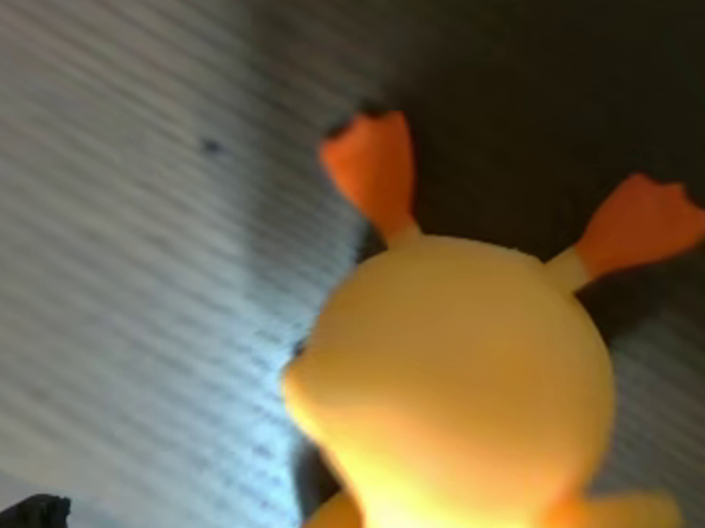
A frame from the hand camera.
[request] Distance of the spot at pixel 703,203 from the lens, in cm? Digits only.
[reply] 11.9
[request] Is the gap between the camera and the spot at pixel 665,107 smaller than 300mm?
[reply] yes
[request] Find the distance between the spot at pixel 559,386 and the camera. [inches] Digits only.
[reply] 3.6
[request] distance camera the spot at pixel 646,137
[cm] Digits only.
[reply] 11.8
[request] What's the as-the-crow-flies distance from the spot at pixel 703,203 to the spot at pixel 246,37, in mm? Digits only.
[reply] 86
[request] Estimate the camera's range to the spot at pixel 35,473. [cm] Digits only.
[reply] 16.3
